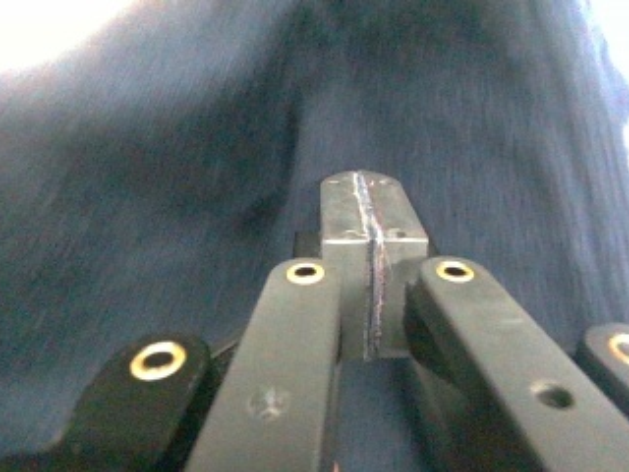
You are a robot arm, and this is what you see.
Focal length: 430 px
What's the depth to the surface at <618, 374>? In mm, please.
~60 mm
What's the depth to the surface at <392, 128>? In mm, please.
~202 mm
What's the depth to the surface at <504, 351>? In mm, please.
~63 mm
